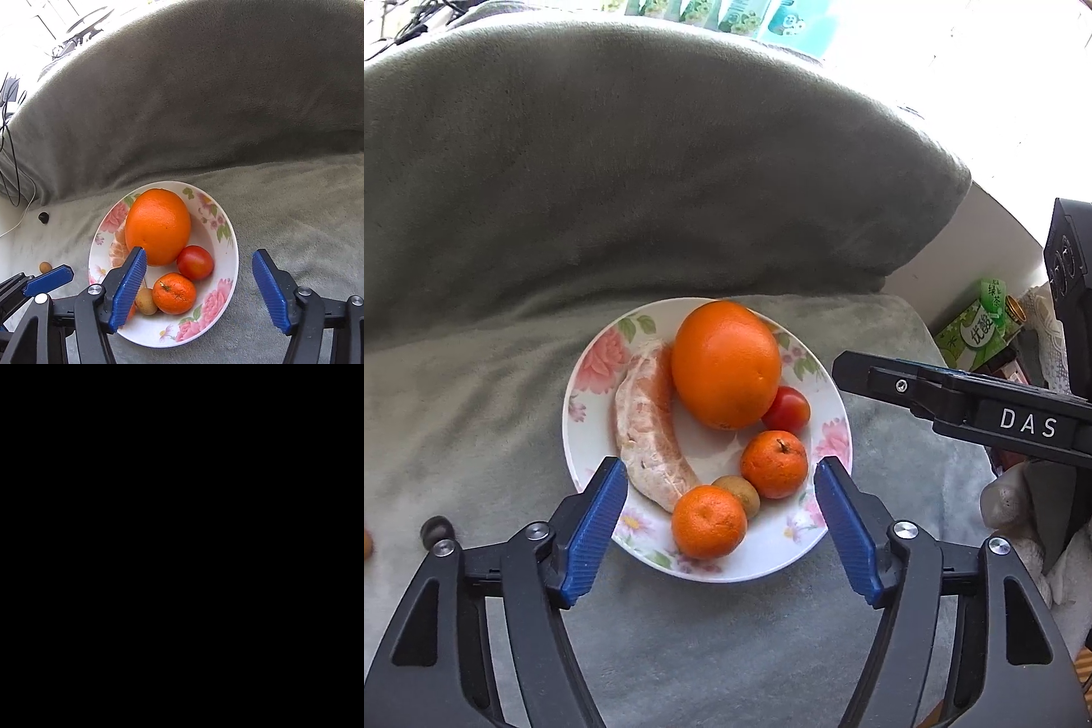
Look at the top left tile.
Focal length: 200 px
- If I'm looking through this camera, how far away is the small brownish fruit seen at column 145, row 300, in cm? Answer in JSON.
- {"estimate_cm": 17.0}
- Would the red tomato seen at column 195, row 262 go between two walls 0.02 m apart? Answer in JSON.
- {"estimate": false}
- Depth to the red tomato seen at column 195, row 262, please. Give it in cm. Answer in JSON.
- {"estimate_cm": 16.8}
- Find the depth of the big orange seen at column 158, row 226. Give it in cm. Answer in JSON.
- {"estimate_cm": 16.4}
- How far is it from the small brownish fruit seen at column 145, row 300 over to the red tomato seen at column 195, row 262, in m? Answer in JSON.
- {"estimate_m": 0.066}
